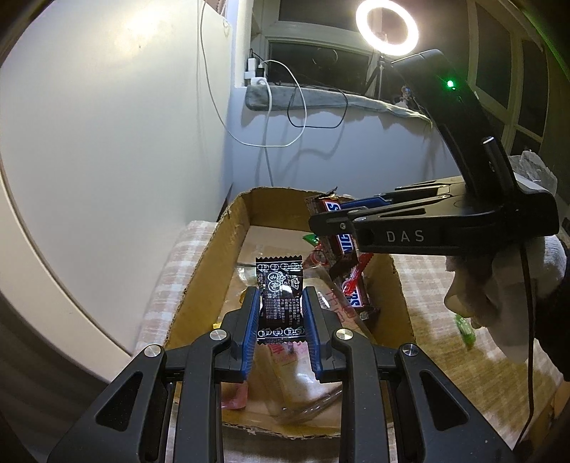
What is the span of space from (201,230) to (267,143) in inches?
17.13

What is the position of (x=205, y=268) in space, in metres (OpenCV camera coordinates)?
(-0.067, 0.028, 0.183)

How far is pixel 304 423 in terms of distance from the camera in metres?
0.123

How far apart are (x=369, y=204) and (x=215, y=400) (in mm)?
163

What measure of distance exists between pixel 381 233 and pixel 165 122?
0.278m

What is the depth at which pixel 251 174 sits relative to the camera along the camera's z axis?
0.703 meters

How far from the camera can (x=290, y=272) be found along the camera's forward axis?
0.127 metres

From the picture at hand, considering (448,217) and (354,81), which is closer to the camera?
(448,217)

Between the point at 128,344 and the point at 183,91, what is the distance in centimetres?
34.2

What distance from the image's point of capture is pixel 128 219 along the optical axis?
0.598 feet

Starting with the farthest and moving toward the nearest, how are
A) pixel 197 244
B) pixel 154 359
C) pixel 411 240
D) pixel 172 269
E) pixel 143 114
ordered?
pixel 197 244 > pixel 172 269 > pixel 143 114 > pixel 411 240 > pixel 154 359

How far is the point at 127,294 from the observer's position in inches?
7.01

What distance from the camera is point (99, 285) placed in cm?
13.5

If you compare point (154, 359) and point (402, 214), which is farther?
point (402, 214)

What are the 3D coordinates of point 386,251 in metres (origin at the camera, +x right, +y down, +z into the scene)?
(0.052, 0.007, 0.098)

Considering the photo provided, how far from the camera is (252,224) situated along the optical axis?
0.314 metres

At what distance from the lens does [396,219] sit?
0.295 feet

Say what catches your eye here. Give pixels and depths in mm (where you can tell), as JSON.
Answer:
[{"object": "green candy", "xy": [465, 329]}, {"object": "open cardboard box", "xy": [200, 270], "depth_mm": 175}]
